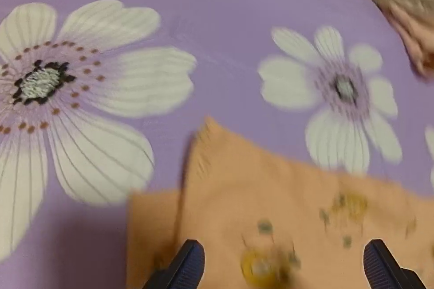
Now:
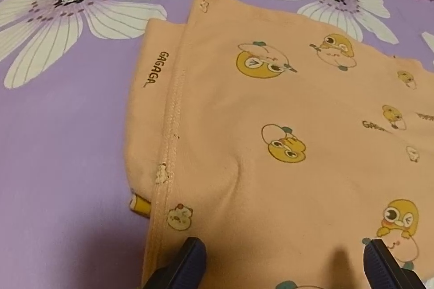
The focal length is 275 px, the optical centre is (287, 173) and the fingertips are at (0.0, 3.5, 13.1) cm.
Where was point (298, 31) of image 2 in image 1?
[310, 191]
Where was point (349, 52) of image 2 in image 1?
[358, 215]
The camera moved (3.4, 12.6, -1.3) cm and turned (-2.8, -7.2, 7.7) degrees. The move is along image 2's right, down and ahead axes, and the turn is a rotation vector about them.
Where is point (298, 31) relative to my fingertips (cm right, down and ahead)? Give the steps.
Same point in image 1: (310, 191)
Lens distortion: too large to triangulate
Estimated depth ~ 22.0 cm
Right of the camera ~ 1.0 cm
Down from the camera ~ -12.6 cm
From the fingertips = (right, down, depth) - fingertips = (1.0, -12.6, 22.0) - (0.0, 3.5, 13.1) = (1.0, -16.1, 8.9) cm
If I closed now, would that point be between the fingertips? no
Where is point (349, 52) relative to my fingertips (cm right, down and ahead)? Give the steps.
Same point in image 1: (358, 215)
Lens distortion: too large to triangulate
Estimated depth ~ 23.6 cm
Right of the camera ~ 5.8 cm
Down from the camera ~ -11.4 cm
From the fingertips = (right, down, depth) - fingertips = (5.8, -11.4, 23.6) - (0.0, 3.5, 13.1) = (5.8, -14.9, 10.5) cm
If I closed now, would that point be between the fingertips? no
